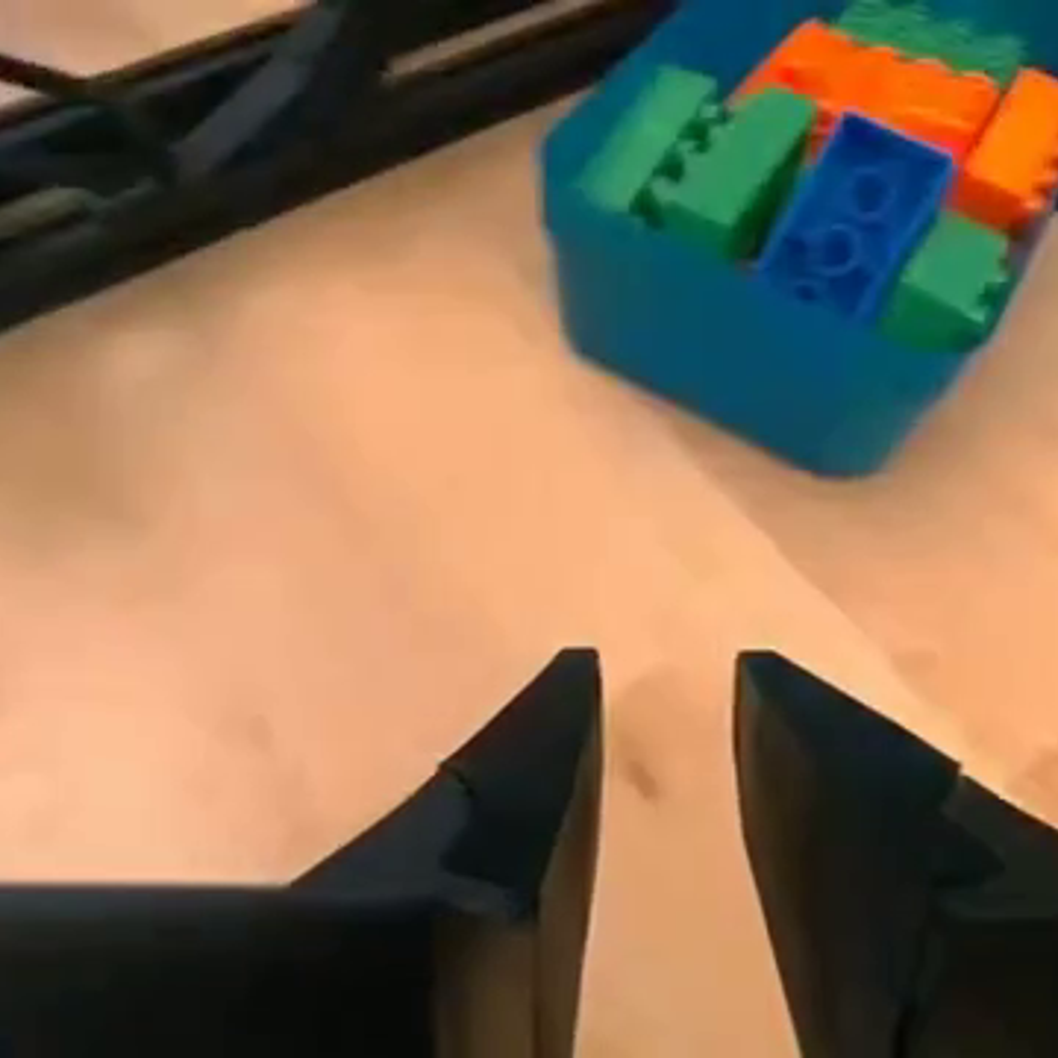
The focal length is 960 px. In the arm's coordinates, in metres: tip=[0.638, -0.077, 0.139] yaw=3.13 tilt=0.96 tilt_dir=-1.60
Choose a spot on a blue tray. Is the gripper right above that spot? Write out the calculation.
Blue tray: pixel (827, 324)
Spot straight below the gripper: (619, 947)
Gap right in the image ≈ 0.049 m
Gap up in the image ≈ 0.128 m
Image right, in the arm's axes = (cos(yaw), sin(yaw)) = (cos(3.13), sin(3.13)) = (-1.000, 0.012)
Image up, in the arm's axes = (-sin(yaw), cos(yaw)) = (-0.012, -1.000)
Move = gap right · image right + gap up · image up = 0.049 · (-1.000, 0.012) + 0.128 · (-0.012, -1.000) = (-0.051, -0.127) m
Target = tip + move = (0.638, -0.077) + (-0.051, -0.127) = (0.587, -0.204) m
Length of the move = √((-0.051)² + (-0.127)²) = 0.137 m
Lined up (within 0.02 m)? 0.137 ≥ 0.02, so no
